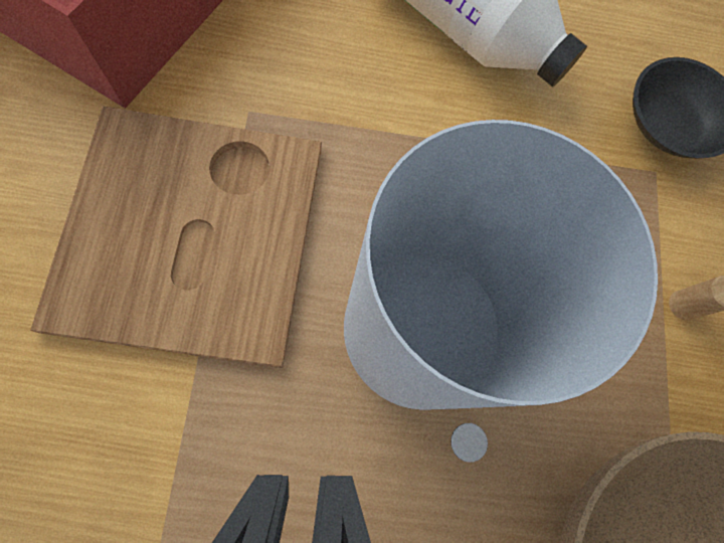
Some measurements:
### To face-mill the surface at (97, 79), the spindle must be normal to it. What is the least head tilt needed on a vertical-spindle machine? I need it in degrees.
90 degrees

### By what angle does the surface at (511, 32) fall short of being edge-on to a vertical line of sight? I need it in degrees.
28 degrees

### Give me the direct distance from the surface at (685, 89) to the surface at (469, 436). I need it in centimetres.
28 centimeters

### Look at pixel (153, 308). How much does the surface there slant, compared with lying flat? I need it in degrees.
0 degrees

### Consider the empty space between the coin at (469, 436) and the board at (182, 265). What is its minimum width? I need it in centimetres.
10 centimeters

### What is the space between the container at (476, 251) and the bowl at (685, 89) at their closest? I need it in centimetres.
15 centimeters

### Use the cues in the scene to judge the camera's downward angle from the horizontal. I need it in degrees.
73 degrees

